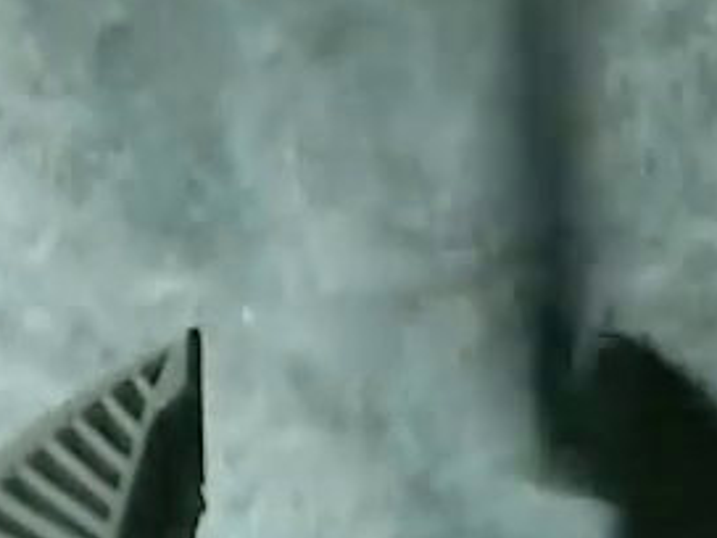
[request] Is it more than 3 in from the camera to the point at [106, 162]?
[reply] yes
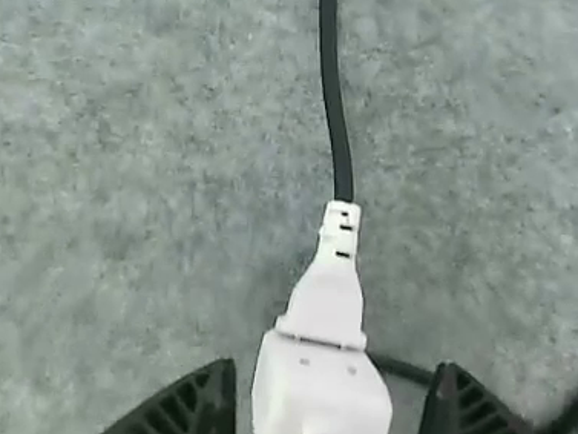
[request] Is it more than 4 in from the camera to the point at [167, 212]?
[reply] yes
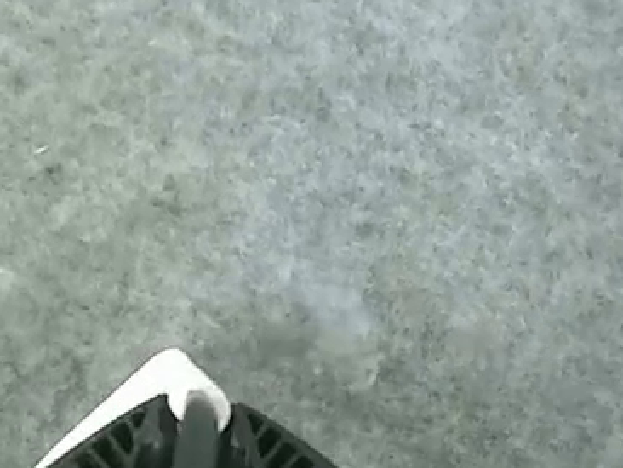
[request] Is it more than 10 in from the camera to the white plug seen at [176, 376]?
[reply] no
